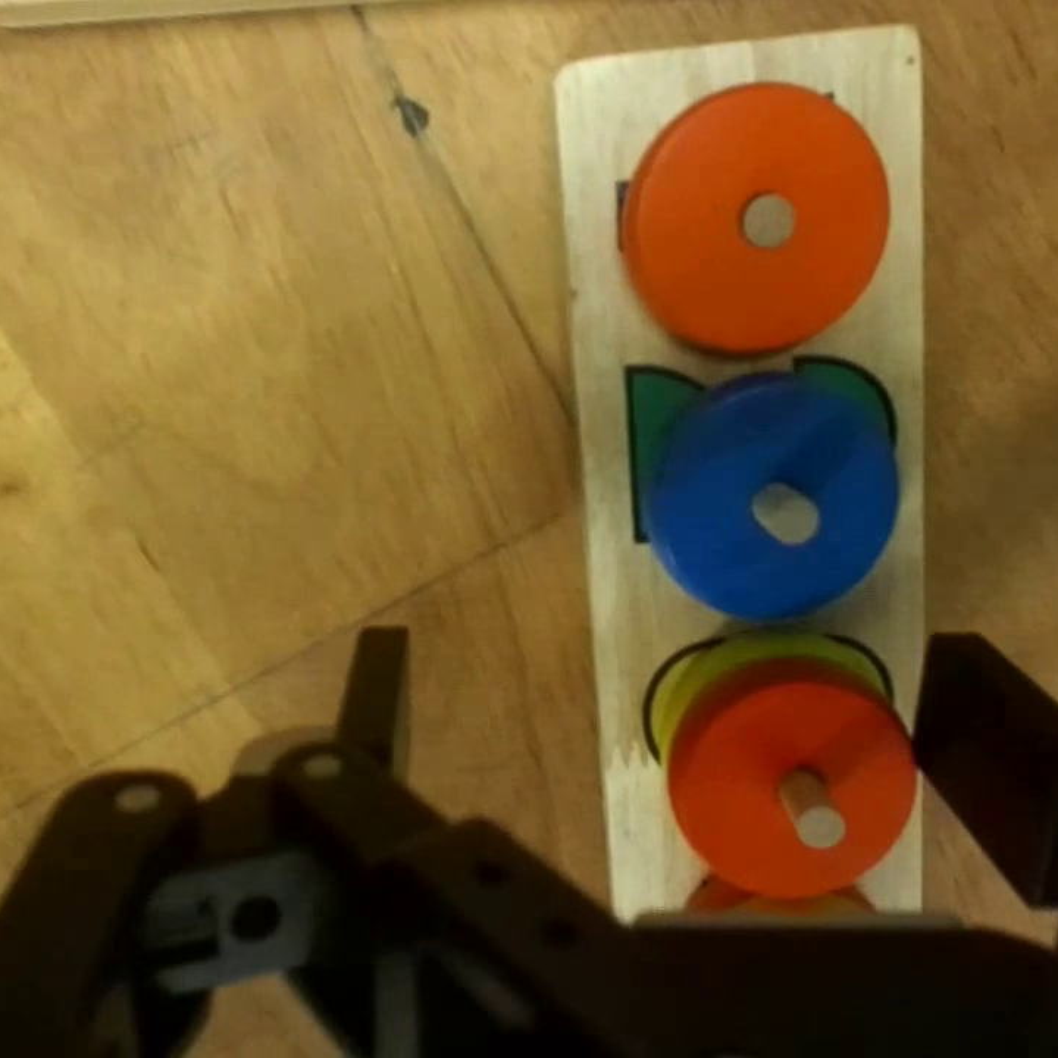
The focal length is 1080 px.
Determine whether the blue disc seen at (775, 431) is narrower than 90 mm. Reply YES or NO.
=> YES
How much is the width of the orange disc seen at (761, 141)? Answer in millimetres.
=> 37 mm
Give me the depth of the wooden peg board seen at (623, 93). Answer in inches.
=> 6.2 in
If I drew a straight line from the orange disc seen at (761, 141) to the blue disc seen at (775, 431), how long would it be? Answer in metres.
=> 0.040 m
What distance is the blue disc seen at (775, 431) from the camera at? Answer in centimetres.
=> 15.7 cm
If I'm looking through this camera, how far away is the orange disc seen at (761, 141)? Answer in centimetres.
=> 14.8 cm
